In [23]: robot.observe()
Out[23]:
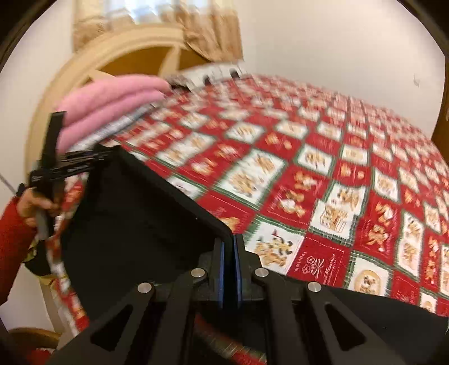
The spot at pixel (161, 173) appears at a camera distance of 0.360 meters.
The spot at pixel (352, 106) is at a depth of 0.653 meters.
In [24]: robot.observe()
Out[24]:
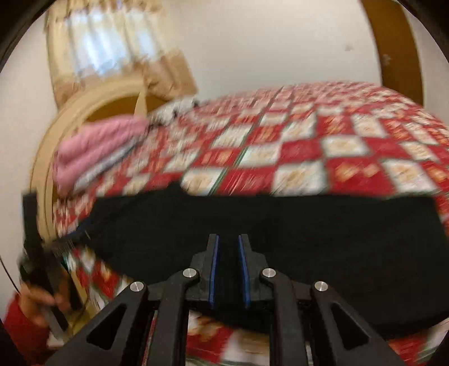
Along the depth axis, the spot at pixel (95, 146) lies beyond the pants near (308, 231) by 0.441 meters.
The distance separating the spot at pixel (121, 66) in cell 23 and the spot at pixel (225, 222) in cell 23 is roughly 1.109 meters.
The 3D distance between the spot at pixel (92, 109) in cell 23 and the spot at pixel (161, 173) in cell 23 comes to 0.462 meters.
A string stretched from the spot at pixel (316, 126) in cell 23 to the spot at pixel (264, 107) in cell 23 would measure 0.218 meters.
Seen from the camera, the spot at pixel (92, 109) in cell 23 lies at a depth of 0.449 meters.
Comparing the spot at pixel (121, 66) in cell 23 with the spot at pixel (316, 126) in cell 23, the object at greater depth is the spot at pixel (121, 66) in cell 23.
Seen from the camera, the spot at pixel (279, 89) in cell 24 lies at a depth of 1.015 meters.
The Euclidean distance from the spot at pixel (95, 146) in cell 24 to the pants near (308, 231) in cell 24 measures 0.846 meters.
